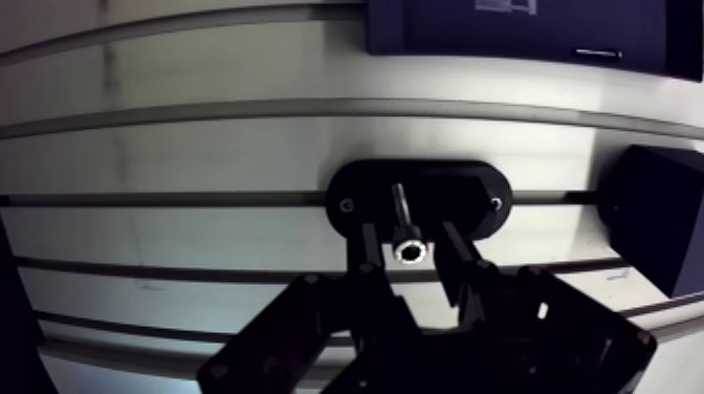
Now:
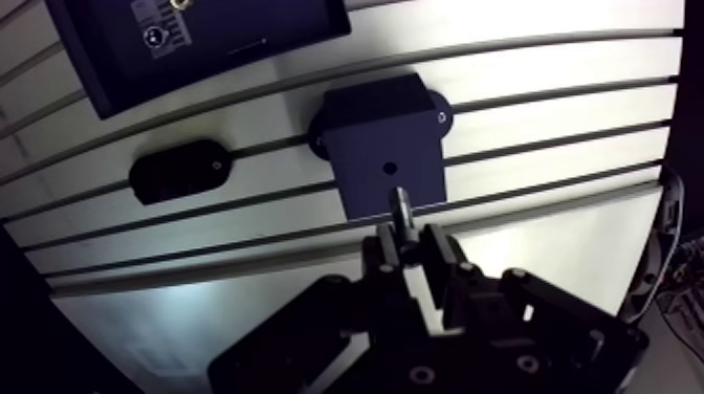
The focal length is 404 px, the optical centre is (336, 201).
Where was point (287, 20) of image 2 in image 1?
[634, 44]
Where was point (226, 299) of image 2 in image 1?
out of view
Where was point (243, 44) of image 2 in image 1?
[590, 48]
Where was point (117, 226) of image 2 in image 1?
[231, 272]
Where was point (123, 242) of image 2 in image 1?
[231, 301]
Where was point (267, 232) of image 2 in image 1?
hidden
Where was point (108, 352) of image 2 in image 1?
out of view
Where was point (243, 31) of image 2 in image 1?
[593, 33]
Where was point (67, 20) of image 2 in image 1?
out of view
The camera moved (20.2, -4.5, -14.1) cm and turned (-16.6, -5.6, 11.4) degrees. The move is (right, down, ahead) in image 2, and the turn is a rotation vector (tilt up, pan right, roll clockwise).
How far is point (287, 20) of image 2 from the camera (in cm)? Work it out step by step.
Same point in image 1: (634, 44)
Lens distortion: too large to triangulate
Depth ~ 26.4 cm
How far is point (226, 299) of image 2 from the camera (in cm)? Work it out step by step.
Same point in image 1: out of view, so can't triangulate
Depth ~ 43.4 cm
